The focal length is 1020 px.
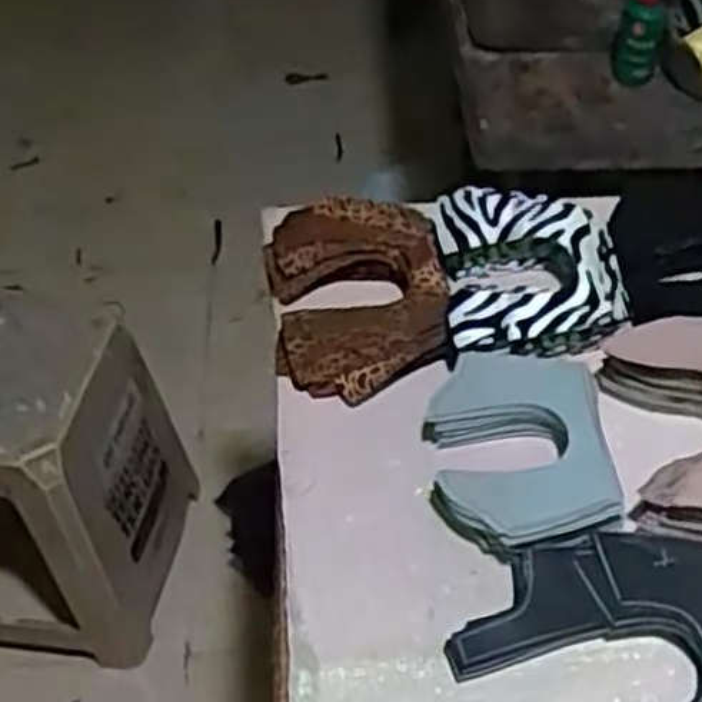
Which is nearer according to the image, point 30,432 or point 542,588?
point 542,588

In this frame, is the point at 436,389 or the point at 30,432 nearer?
the point at 436,389

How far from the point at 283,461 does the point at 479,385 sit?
0.149 metres

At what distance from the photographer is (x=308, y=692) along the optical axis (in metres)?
0.601

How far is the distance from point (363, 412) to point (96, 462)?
24.01 inches

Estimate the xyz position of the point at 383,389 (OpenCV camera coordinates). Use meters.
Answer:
(0.024, 0.028, 0.758)

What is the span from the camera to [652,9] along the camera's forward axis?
0.968 m

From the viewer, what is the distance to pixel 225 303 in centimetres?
186.1

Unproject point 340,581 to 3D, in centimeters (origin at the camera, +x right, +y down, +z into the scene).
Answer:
(-0.7, 14.8, 65.5)

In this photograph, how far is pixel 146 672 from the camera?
4.592 feet

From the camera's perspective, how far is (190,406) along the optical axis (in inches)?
67.95

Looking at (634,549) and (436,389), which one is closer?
(634,549)

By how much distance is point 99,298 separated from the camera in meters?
1.907

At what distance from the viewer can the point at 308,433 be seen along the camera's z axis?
2.439 ft

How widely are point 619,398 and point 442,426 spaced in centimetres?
14.3

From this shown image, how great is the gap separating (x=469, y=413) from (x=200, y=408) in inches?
41.01

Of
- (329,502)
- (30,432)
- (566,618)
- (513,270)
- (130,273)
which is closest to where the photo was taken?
(566,618)

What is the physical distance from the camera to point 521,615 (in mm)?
613

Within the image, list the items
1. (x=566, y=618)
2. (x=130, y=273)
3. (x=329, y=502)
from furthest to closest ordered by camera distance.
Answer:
(x=130, y=273) > (x=329, y=502) > (x=566, y=618)

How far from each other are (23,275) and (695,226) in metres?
1.413

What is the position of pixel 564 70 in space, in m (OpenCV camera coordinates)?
(0.214, -0.278, 1.045)

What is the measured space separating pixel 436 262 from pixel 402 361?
0.097 metres

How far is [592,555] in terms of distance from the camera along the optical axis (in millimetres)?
635
